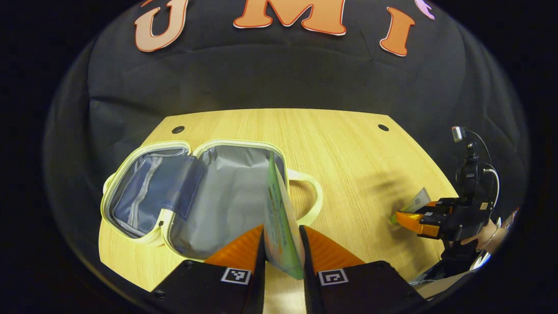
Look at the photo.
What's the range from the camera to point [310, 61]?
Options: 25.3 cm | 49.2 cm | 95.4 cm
49.2 cm
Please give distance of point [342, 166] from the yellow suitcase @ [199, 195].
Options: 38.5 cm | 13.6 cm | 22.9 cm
38.5 cm
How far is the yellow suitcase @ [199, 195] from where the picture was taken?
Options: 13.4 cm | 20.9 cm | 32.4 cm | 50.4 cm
32.4 cm
